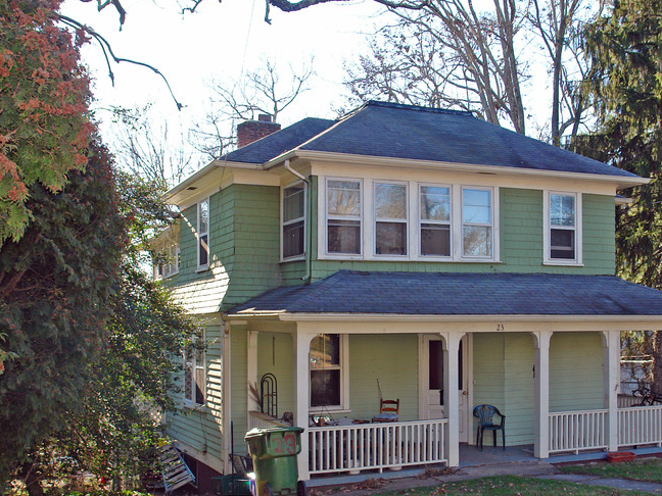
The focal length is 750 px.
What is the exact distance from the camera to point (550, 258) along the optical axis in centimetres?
1555

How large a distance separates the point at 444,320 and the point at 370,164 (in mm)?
3257

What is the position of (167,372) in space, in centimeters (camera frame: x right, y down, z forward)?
(-268, 205, 1273)

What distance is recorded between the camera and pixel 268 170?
48.4ft

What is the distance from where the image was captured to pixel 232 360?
47.6 ft

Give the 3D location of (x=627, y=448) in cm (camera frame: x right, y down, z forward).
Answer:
(586, 397, 1437)

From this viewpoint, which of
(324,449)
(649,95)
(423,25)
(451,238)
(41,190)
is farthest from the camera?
(423,25)

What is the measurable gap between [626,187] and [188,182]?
485 inches

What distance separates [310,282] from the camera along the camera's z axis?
13559 mm

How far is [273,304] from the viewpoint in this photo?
1277 centimetres

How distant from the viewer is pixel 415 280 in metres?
13.9

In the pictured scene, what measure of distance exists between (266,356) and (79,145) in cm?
898

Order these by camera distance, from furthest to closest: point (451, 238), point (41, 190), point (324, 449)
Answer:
1. point (451, 238)
2. point (324, 449)
3. point (41, 190)

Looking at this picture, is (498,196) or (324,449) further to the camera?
(498,196)

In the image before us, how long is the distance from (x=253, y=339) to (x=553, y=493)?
20.2 feet

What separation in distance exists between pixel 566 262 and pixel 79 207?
34.6 feet

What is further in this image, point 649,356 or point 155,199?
point 649,356

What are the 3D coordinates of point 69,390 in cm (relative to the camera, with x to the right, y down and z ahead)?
(-275, 152, 831)

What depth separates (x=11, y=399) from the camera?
26.7ft

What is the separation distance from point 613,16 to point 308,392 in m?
16.1

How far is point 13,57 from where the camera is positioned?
234 inches

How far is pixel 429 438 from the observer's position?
42.2 ft
